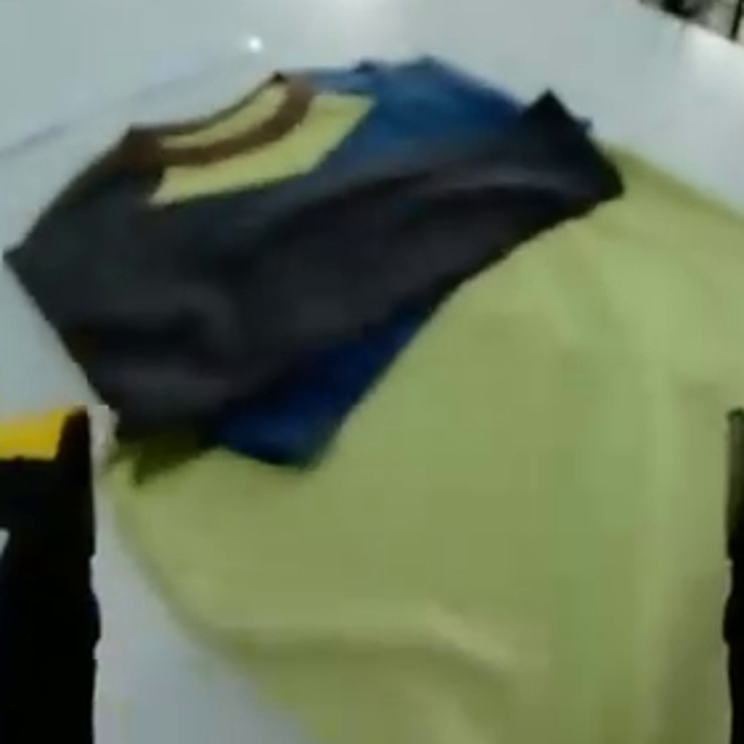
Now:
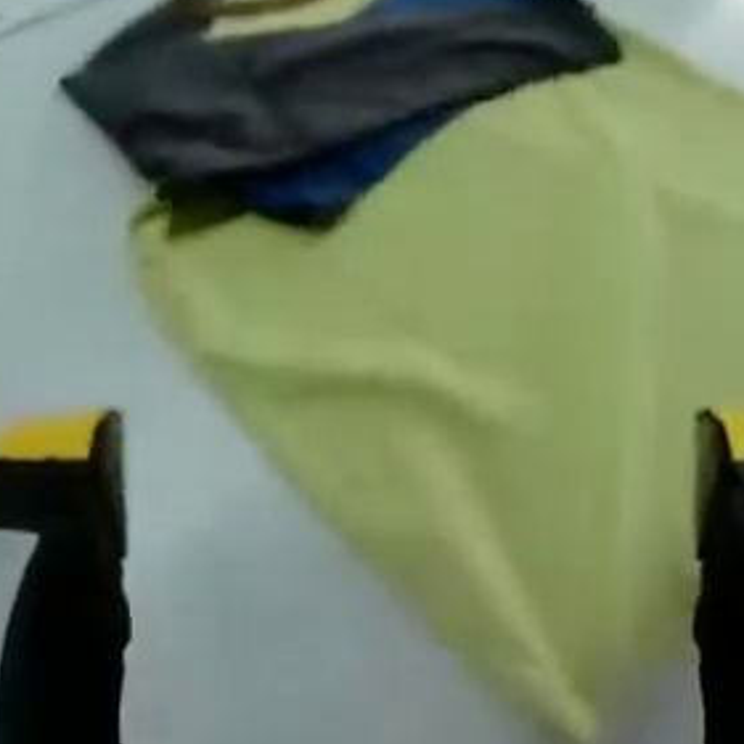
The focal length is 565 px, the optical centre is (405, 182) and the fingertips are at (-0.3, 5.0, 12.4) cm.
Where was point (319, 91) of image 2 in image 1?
[288, 276]
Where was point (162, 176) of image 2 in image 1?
[122, 407]
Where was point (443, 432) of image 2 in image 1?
[450, 691]
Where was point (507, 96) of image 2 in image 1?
[500, 263]
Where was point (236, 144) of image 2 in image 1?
[200, 361]
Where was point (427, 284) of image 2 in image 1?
[424, 528]
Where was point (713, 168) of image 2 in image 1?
[726, 322]
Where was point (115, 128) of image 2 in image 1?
[65, 333]
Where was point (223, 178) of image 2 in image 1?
[188, 414]
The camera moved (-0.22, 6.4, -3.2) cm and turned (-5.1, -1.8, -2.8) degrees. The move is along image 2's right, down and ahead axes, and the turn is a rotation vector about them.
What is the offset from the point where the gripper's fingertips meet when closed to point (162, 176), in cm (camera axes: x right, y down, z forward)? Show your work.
In image 1: (122, 407)
Lens distortion: too large to triangulate
Depth by eye ≈ 21.4 cm
Right of the camera ≈ -9.8 cm
Down from the camera ≈ -0.3 cm
Offset = (right, down, depth) - fingertips = (-9.8, -0.3, 21.4) - (-0.3, 5.0, 12.4) = (-9.5, -5.3, 9.0) cm
If I closed now, would that point be between the fingertips? no
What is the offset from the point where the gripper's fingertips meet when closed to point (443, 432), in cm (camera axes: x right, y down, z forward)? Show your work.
In image 1: (450, 691)
Lens distortion: too large to triangulate
Depth by eye ≈ 16.4 cm
Right of the camera ≈ 1.2 cm
Down from the camera ≈ 7.8 cm
Offset = (right, down, depth) - fingertips = (1.2, 7.8, 16.4) - (-0.3, 5.0, 12.4) = (1.5, 2.8, 4.0) cm
If I closed now, would that point be between the fingertips? no
